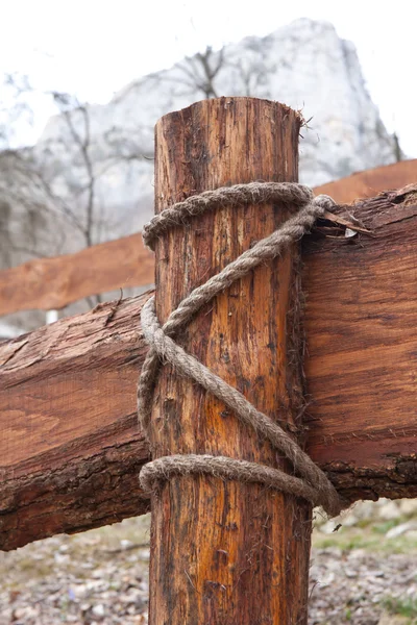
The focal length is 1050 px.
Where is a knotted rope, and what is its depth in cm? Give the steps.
Position in the image: (210, 379)
Edges: (225, 189), (235, 479)
Apparent size = sqrt((235 - 225)^2 + (479 - 189)^2) = 290 px
True size ≈ 22.0 cm
Distance from the camera = focal length * true size / apparent size = 1050 * 22.0 / 290 = 79.7 cm
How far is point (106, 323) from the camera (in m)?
0.879
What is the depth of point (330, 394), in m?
0.808
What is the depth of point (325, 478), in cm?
79.6
